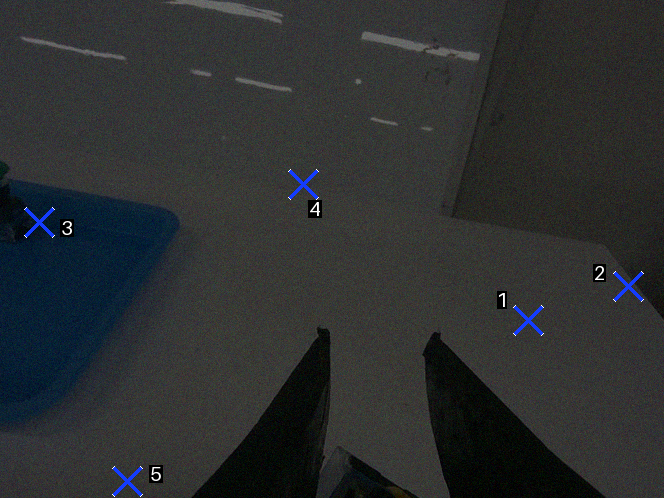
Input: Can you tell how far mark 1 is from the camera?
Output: 47.6 cm
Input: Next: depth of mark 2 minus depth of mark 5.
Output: 29.8 cm
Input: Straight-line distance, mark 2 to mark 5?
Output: 61.9 cm
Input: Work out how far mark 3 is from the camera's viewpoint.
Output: 44.4 cm
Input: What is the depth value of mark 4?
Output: 62.9 cm
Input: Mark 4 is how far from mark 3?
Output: 33.2 cm
